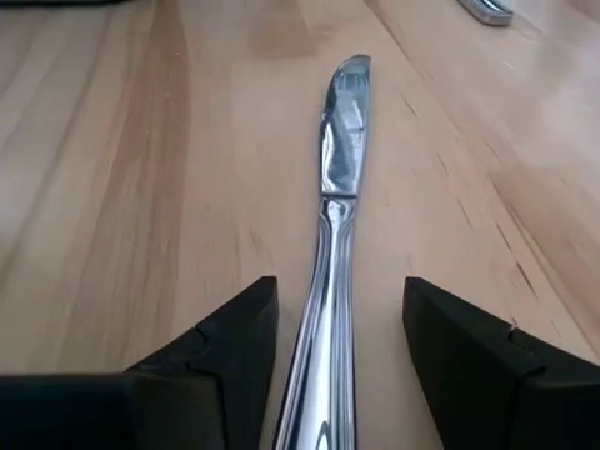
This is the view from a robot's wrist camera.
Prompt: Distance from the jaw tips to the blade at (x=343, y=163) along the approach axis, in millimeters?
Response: 35 mm

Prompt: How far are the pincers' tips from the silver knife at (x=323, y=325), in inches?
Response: 0.6 in

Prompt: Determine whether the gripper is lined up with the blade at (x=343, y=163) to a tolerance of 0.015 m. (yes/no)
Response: no

